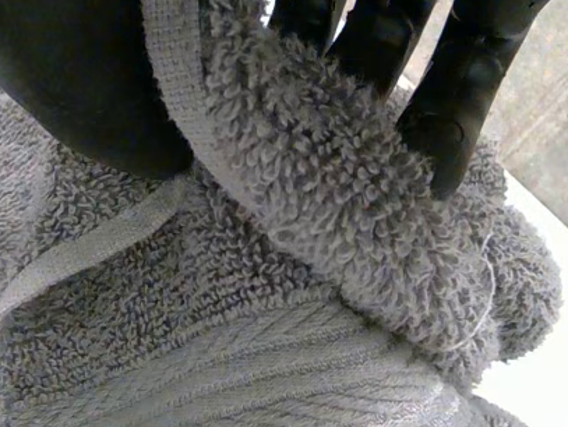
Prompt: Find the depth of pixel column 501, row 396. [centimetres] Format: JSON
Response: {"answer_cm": 38.9}

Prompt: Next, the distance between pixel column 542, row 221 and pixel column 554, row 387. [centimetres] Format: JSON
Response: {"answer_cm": 24.3}

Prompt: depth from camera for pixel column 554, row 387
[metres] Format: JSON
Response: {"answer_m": 0.421}

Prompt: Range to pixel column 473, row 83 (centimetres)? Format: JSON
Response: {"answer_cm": 11.3}

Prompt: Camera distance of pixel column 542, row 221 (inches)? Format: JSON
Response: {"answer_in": 24.3}

